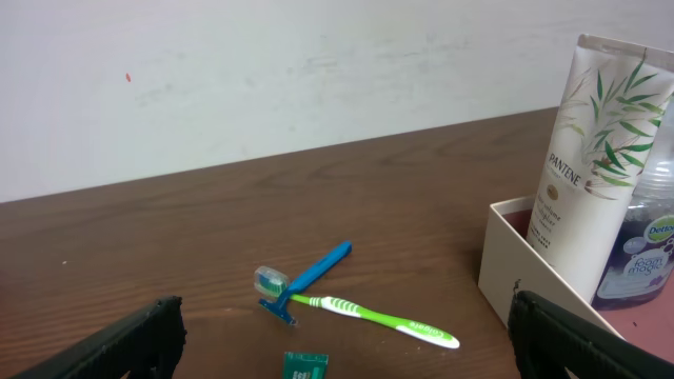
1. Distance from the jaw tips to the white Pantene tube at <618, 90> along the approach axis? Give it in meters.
0.108 meters.
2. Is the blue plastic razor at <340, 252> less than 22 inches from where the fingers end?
Yes.
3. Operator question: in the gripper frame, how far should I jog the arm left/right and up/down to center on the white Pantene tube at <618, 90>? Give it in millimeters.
Right 143 millimeters and up 42 millimeters.
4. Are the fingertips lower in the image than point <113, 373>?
No.
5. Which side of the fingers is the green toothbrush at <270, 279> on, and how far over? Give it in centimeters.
Left 6.5 centimeters.
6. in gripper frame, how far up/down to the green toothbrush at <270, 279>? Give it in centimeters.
Down 14.3 centimeters.
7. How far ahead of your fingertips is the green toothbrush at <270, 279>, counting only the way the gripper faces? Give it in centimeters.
17.9 centimeters.
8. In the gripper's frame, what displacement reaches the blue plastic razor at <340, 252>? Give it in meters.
Right 0.001 meters, down 0.146 meters and forward 0.225 meters.
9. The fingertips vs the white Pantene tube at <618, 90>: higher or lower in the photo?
Lower.
